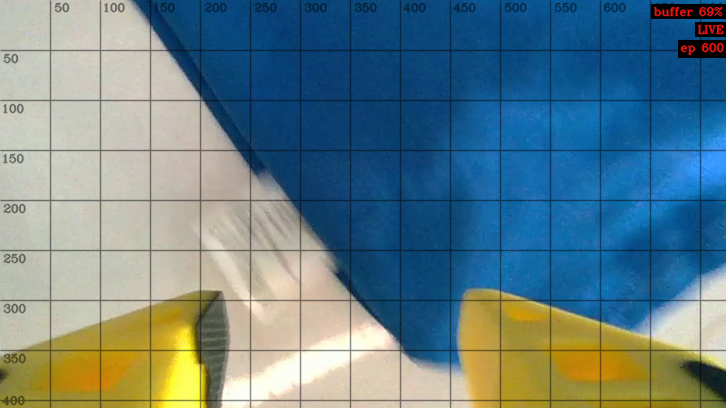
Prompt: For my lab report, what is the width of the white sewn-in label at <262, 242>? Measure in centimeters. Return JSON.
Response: {"value_cm": 3.0}

